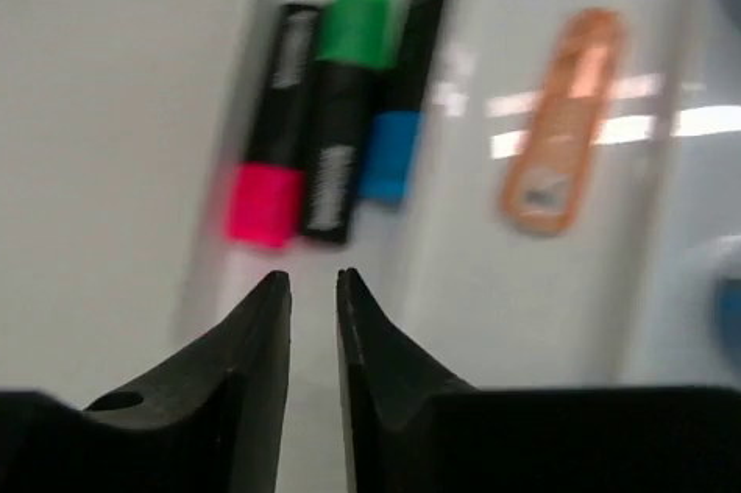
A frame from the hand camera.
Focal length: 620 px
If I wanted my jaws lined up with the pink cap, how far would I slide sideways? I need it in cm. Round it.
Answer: About 2 cm left.
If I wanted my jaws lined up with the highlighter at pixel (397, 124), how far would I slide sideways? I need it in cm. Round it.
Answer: About 3 cm right.
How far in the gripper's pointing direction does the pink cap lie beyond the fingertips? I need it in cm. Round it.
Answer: 8 cm forward.
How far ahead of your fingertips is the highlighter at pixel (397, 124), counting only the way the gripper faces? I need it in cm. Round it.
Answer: 9 cm along the approach axis.
